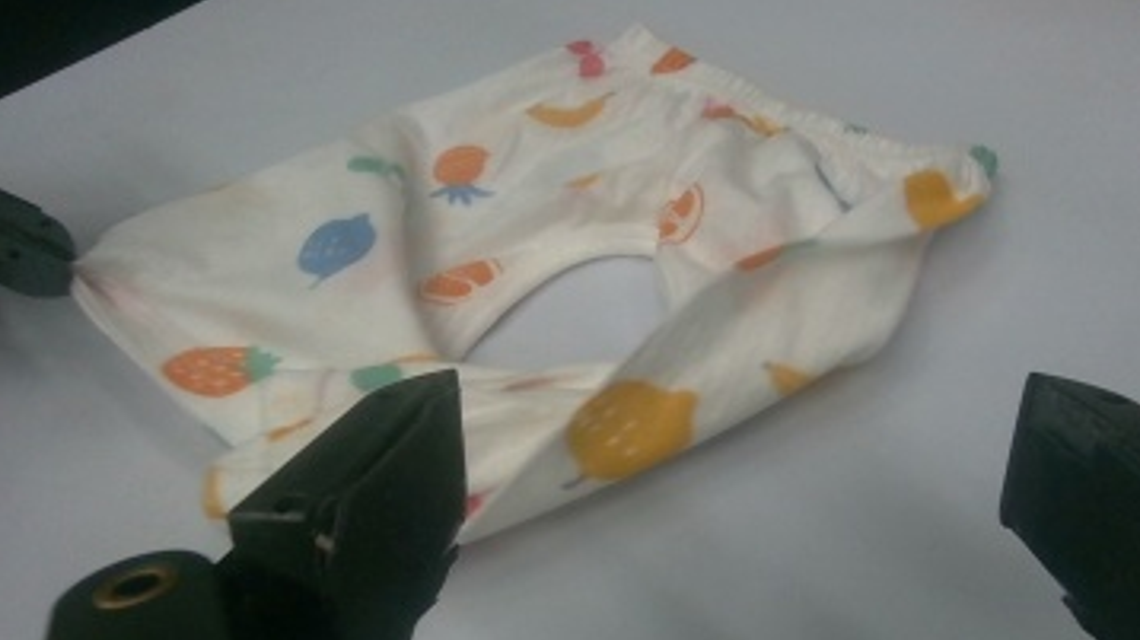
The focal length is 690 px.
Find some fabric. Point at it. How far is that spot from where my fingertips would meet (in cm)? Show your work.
Where the fingertips would meet: at (719, 412), depth: about 11.2 cm
Fabric: at (310, 284), depth: about 23.3 cm
Forward = object depth - fingertip depth = 23.3 - 11.2 = 12.1 cm
Right of the fingertips: about -12.8 cm
Down from the fingertips: about -3.6 cm
Straight-line distance = sqrt(forward^2 + right^2 + down^2) = sqrt(12.1^2 + (-12.8)^2 + (-3.6)^2) = 18.0 cm
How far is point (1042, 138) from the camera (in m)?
0.257
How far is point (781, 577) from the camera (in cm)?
17.3
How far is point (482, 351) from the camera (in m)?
0.233
